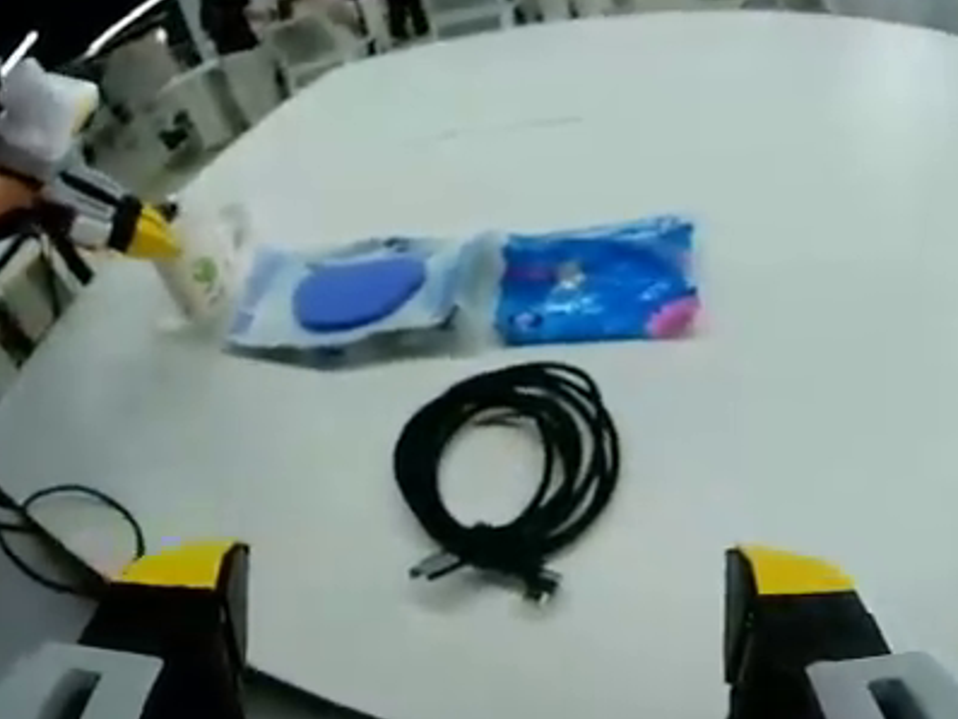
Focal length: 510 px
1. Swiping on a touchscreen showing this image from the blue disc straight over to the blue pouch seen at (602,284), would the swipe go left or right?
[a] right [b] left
a
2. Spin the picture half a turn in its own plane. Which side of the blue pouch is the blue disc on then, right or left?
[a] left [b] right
b
